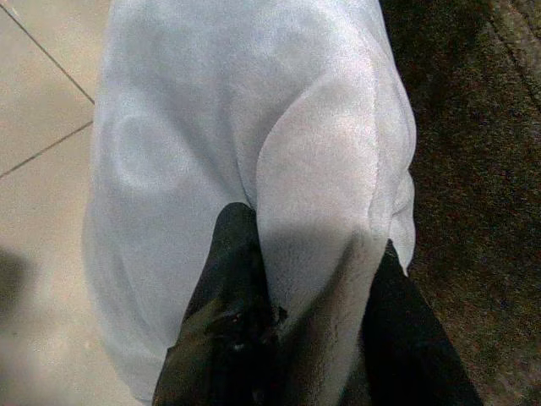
Query: Camera-to-spot at pixel x=222, y=110 range? Use cm. Leave out the unit.
Result: 9.7
Query: Checking: how far is the spot at pixel x=366, y=167 from my camera right now? Use cm. Leave out the unit.
Result: 6.4
Query: Which is closer to the camera if you compare the spot at pixel x=77, y=106 and the spot at pixel x=289, y=73?
Result: spot at pixel x=289, y=73
Query: Say which is nearer to the lens: the spot at pixel x=336, y=134 or the spot at pixel x=253, y=139.
Result: spot at pixel x=336, y=134
